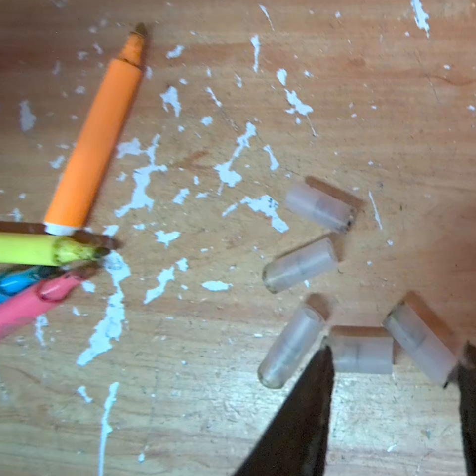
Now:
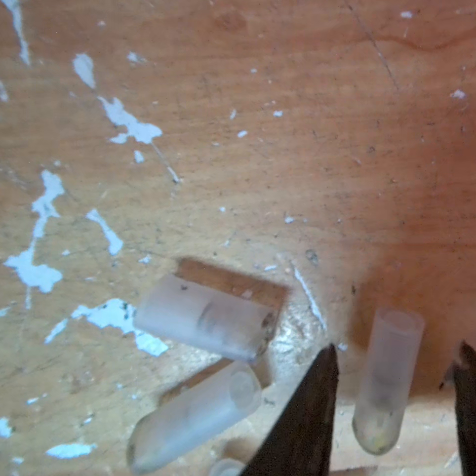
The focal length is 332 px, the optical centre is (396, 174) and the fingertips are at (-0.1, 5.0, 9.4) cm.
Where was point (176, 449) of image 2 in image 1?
[291, 277]
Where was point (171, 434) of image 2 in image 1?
[288, 267]
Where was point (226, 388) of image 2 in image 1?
[324, 246]
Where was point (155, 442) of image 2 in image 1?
[278, 270]
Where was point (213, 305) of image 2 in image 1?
[323, 199]
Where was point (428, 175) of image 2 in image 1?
[451, 148]
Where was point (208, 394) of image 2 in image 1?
[311, 249]
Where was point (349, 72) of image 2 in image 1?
[414, 91]
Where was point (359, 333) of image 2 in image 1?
[401, 235]
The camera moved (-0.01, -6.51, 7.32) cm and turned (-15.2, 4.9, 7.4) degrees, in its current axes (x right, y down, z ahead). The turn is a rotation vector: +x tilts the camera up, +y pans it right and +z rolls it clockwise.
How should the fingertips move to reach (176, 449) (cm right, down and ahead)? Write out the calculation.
In image 1: (291, 277)
Lens distortion: small
Without the rotation = (291, 277) rotated by (15.2, -4.9, -7.4) degrees = (273, 202)
Shift in y = 202 - 449 = -247 px
Pixels from centre = 202 - 174 = 28 px
Depth = (focal length * move down - pixels from centre * move ahead) / shift = (332 * (-6.51) - 28 * 7.32) / (-247) = (-2161.32 - 204.96) / (-247) = -2366.28 / (-247) = 9.6 cm
Right of the camera ≈ -6.3 cm
Down from the camera ≈ 7.4 cm
Offset = (right, down, depth) - fingertips = (-6.3, 7.4, 9.6) - (-0.1, 5.0, 9.4) = (-6.2, 2.4, 0.2) cm
Between the fingers? no
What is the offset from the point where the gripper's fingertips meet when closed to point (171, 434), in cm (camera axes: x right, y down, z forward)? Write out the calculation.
In image 1: (288, 267)
Lens distortion: small
Without the rotation = (288, 267) rotated by (15.2, -4.9, -7.4) degrees = (268, 193)
Shift in y = 193 - 434 = -241 px
Pixels from centre = 193 - 174 = 19 px
Depth = (focal length * move down - pixels from centre * move ahead) / shift = (332 * (-6.51) - 19 * 7.32) / (-241) = (-2161.32 - 139.08) / (-241) = -2300.4 / (-241) = 9.5 cm
Right of the camera ≈ -6.5 cm
Down from the camera ≈ 7.0 cm
Offset = (right, down, depth) - fingertips = (-6.5, 7.0, 9.5) - (-0.1, 5.0, 9.4) = (-6.4, 2.0, 0.1) cm
Between the fingers? no
